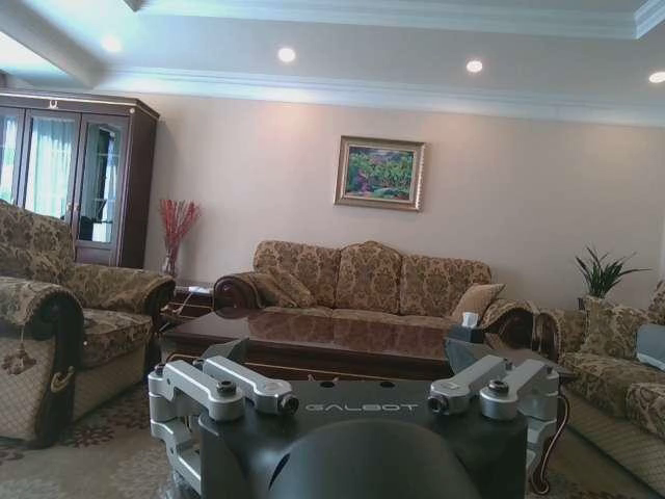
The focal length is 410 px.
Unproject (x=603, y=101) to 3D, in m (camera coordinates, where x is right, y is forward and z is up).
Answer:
(2.486, 3.627, 1.357)

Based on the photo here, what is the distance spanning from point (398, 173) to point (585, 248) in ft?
5.881

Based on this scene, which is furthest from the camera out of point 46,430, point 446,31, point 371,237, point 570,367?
point 371,237

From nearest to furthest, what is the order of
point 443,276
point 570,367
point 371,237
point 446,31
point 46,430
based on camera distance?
point 46,430, point 570,367, point 446,31, point 443,276, point 371,237

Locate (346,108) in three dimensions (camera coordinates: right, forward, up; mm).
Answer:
(177, 3762, 1327)

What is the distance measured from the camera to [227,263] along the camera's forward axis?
3.819 metres

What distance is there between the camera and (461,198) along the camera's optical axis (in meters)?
3.679

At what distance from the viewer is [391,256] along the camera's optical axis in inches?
137.33

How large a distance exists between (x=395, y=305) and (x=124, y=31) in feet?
10.220

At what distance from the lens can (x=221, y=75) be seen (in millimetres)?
3822

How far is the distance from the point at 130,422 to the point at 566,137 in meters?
3.985

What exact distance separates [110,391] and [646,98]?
465.0cm

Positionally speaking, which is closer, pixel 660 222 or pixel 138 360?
pixel 138 360

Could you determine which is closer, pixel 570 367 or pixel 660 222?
pixel 570 367

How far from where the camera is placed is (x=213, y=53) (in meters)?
3.463

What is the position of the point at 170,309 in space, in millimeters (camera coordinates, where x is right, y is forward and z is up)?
(-1151, 2984, -423)

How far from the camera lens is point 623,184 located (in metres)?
3.583

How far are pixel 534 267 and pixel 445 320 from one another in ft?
3.658

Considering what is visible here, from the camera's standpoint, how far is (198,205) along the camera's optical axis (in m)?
3.840

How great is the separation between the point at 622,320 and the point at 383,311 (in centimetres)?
162.7

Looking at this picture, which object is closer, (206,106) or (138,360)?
(138,360)

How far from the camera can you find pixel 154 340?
7.678 ft

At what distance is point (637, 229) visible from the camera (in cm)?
356.1
